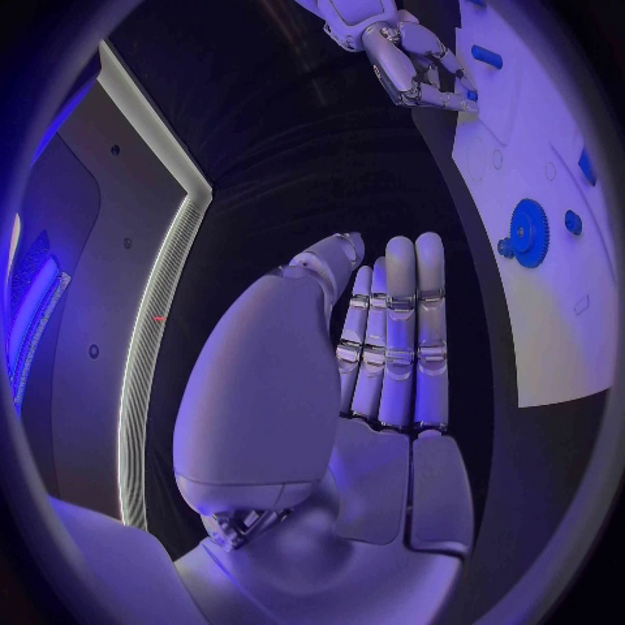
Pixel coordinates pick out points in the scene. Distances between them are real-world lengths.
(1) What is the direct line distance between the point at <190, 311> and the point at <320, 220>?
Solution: 89.2 centimetres
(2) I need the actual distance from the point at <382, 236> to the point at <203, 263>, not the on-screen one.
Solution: 110.2 centimetres
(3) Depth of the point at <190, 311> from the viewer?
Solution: 94.8 centimetres
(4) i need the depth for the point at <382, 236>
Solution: 67.0 centimetres
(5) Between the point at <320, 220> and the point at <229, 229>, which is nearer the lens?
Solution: the point at <320, 220>
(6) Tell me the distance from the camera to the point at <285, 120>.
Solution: 90.7 centimetres
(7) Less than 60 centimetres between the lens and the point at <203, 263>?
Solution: no
